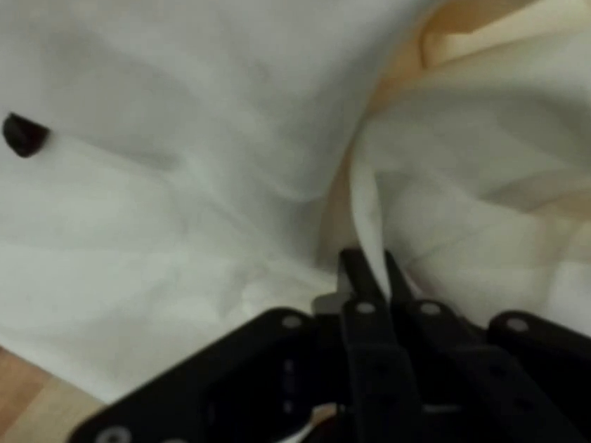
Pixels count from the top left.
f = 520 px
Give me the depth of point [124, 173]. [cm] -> 19.5cm or so.
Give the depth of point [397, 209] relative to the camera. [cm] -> Looks like 19.1cm.
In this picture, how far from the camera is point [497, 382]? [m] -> Close to 0.094m.
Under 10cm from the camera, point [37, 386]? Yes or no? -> No
